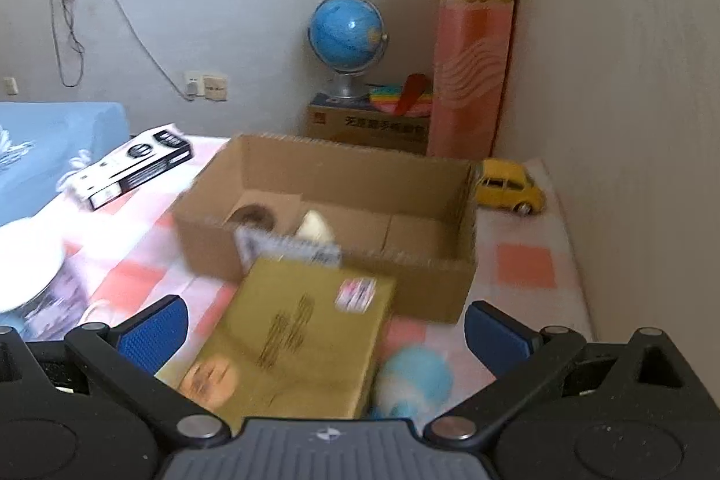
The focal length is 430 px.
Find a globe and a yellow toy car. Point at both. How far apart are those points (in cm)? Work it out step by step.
Globe: at (347, 36), depth: about 102.9 cm
Yellow toy car: at (508, 187), depth: about 41.6 cm
Difference in the image plane: about 42.3 cm
Depth difference = 102.9 - 41.6 = 61.3 cm
Distance = sqrt(difference in the image plane^2 + depth difference^2) = sqrt(42.3^2 + 61.3^2) = 74.5 cm
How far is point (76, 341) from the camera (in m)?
0.077
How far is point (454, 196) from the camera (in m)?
0.385
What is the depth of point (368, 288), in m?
0.261
